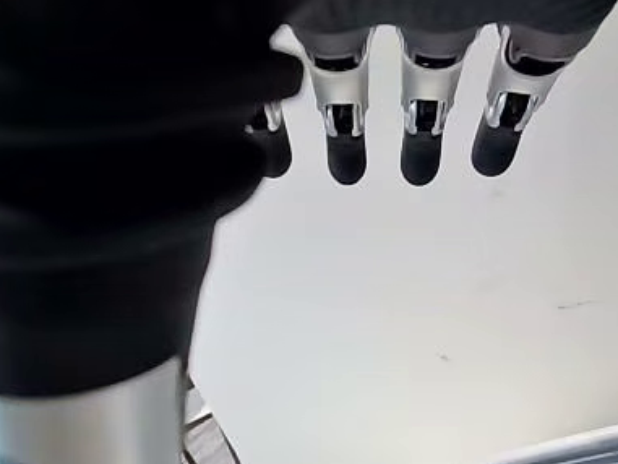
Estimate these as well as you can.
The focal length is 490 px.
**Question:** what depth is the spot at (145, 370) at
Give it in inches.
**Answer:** About 3.0 in.

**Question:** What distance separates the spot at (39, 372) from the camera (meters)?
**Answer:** About 0.069 m.

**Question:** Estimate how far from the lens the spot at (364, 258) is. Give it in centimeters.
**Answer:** About 58.7 cm.

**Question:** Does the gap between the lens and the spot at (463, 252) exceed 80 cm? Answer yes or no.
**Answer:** No.

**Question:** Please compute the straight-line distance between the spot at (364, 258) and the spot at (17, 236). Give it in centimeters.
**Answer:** About 53.4 cm.

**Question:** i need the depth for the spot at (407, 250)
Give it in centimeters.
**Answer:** About 55.7 cm.

